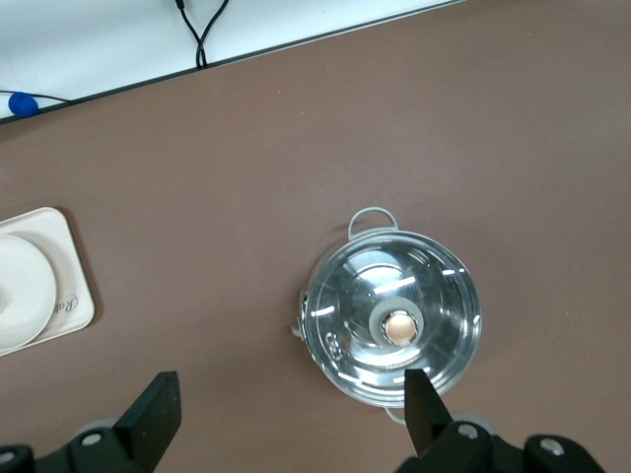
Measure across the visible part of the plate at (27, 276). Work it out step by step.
Actual size: about 17.4 cm
Opposite edges: (28, 241), (28, 342)
Size in pixels = 342 - 241 = 101 px
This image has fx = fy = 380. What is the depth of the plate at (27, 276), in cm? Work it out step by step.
Distance = focal length * actual size / size in pixels = 380 * 17.4 / 101 = 65.5 cm
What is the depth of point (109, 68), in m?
0.665
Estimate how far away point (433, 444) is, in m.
0.100
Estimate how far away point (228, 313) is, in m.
0.652
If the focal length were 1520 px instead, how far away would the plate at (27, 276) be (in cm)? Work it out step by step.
Distance = focal length * actual size / size in pixels = 1520 * 17.4 / 101 = 261.9 cm
